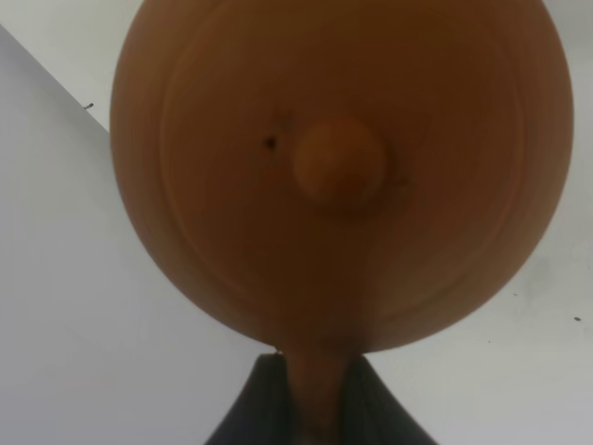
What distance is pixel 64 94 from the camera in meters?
0.32

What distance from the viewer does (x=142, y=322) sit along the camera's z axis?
398 millimetres

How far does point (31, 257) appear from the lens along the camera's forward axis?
0.35 m

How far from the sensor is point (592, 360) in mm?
308

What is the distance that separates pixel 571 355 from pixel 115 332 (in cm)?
28.2

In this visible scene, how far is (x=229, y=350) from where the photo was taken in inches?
17.65

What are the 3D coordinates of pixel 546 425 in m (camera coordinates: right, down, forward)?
(0.161, 0.131, 0.373)

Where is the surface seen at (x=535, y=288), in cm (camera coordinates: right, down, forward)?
(11.4, 3.2, 27.6)

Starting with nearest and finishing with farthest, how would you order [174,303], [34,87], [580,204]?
[580,204] < [34,87] < [174,303]

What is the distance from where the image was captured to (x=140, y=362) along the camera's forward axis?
0.41 metres

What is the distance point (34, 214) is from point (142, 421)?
0.564ft

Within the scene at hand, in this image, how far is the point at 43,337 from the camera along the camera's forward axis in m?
0.37

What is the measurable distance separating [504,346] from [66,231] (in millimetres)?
268

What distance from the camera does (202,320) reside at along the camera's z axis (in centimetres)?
42.5

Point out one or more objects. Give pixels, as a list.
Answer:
- brown teapot (339, 172)

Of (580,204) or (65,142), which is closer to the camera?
(580,204)

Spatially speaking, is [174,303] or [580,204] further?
[174,303]

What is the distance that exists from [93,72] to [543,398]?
31.7 centimetres
